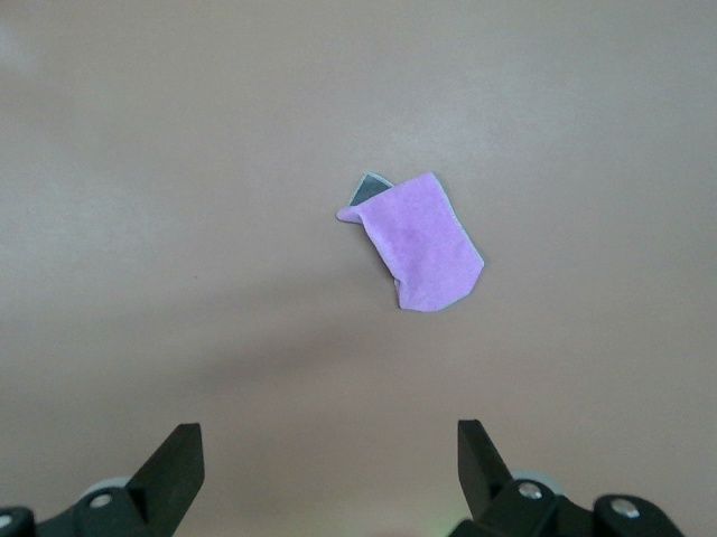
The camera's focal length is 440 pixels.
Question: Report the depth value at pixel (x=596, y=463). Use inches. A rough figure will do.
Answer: About 26 in

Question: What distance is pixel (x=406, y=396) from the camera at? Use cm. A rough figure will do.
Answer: About 65 cm

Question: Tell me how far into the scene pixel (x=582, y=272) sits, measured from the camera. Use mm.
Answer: About 612 mm

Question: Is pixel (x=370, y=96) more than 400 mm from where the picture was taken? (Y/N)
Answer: Y

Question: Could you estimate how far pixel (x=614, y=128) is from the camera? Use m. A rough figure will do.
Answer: About 0.58 m

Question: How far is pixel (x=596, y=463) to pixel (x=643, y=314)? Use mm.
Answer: About 238 mm

